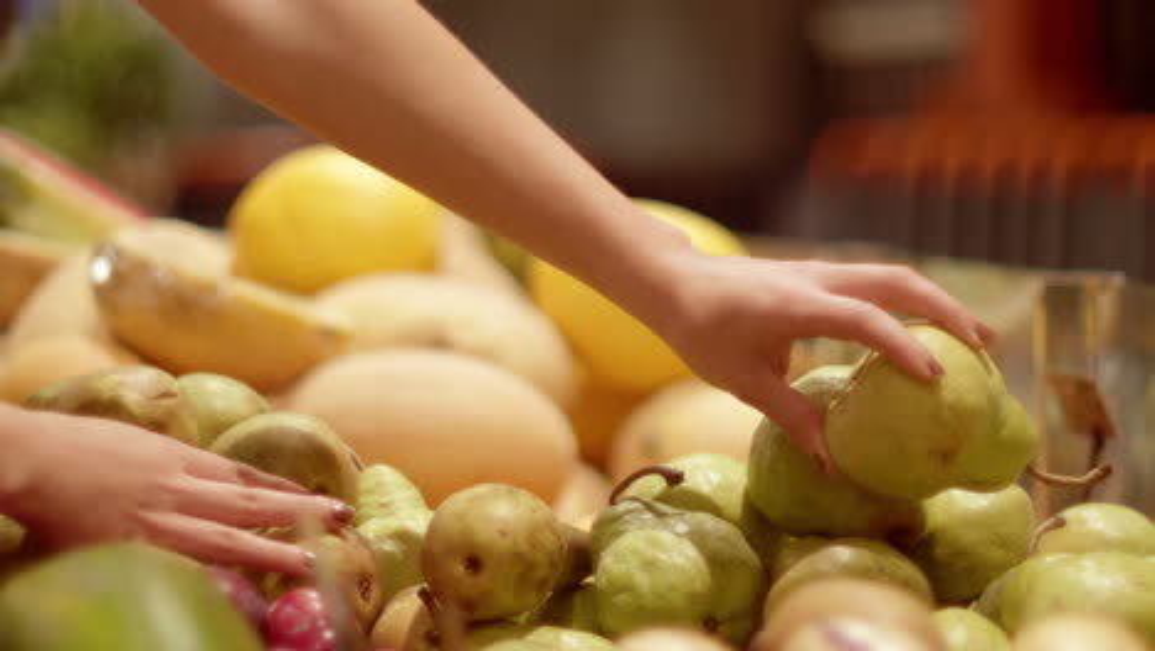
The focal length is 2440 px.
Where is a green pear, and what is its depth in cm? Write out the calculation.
Pixel: (929, 425)
Edge pixels: (827, 425), (1032, 427)
Apparent span = √((1032 - 827)² + (427 - 425)²) = 205 px
Actual span ≈ 8.6 cm
Depth = focal length × actual span / apparent span = 2440 × 8.6 / 205 = 102.4 cm
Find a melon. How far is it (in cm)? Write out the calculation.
Pixel: (442, 420)
Edge pixels: (299, 383), (576, 454)
Apparent span = √((576 - 299)² + (454 - 383)²) = 286 px
Actual span ≈ 16.9 cm
Depth = focal length × actual span / apparent span = 2440 × 16.9 / 286 = 144.2 cm
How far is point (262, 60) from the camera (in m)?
1.089
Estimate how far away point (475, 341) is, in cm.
158.2
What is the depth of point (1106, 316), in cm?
138.8
